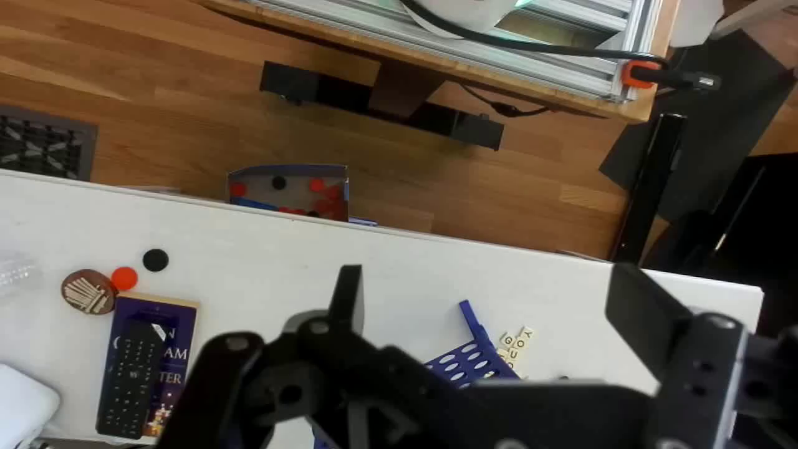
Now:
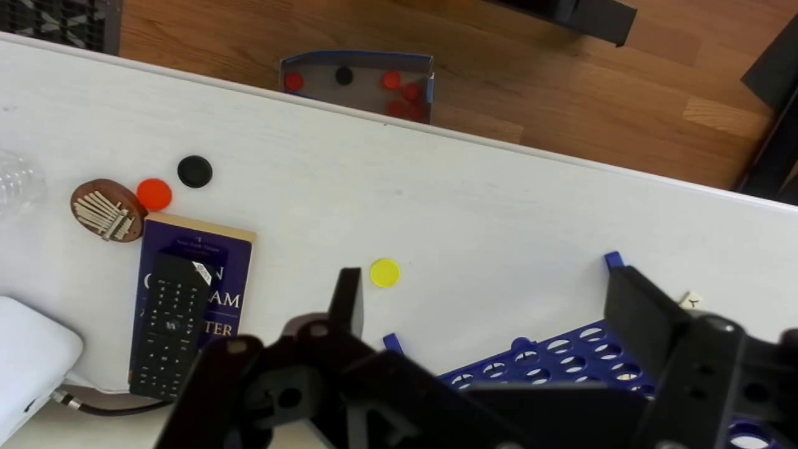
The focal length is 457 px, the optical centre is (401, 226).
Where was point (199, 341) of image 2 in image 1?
[155, 387]
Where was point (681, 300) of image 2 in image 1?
[520, 333]
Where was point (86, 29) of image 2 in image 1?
[64, 154]
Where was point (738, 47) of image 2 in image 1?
[591, 146]
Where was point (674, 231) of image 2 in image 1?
[504, 282]
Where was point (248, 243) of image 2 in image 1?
[194, 309]
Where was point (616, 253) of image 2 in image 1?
[466, 301]
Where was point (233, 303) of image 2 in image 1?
[182, 356]
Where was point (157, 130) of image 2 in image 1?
[129, 232]
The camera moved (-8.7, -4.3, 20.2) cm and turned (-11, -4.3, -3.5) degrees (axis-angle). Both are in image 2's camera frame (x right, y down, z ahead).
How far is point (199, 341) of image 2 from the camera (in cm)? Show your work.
Same point in image 1: (155, 387)
Lens distortion: small
With the camera's turn undone = (155, 387) rotated by (11, 4.3, 3.5) degrees = (201, 277)
Disparity in y = 277 - 341 = -64 px
Pixels from centre = 277 - 226 = 51 px
Depth = (focal length * move down - pixels from centre * move ahead) / disparity = (457 * (-4.3) - 51 * 20.2) / (-64) = (-1965.1 - 1030.2) / (-64) = -2995.3 / (-64) = 46.8 cm
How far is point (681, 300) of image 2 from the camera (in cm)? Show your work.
Same point in image 1: (520, 333)
Lens distortion: small
With the camera's turn undone = (520, 333) rotated by (11, 4.3, 3.5) degrees = (550, 253)
Disparity in x = 550 - 681 = -131 px
Pixels from centre = 550 - 401 = 149 px
Depth = (focal length * move right - pixels from centre * move ahead) / disparity = (457 * (-8.7) - 149 * 20.2) / (-131) = (-3975.9 - 3009.8) / (-131) = -6985.7 / (-131) = 53.3 cm
